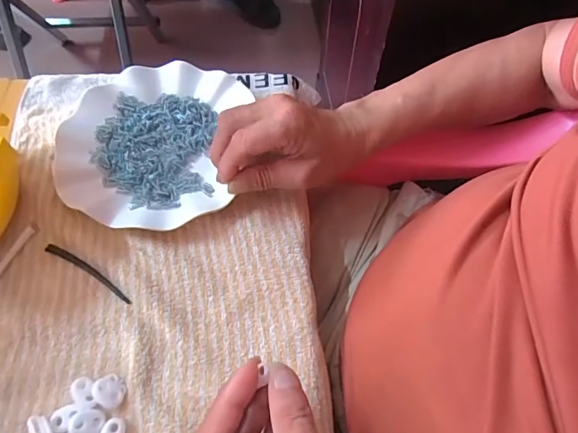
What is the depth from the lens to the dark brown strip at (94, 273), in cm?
35.3
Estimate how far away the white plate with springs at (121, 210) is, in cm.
41.6
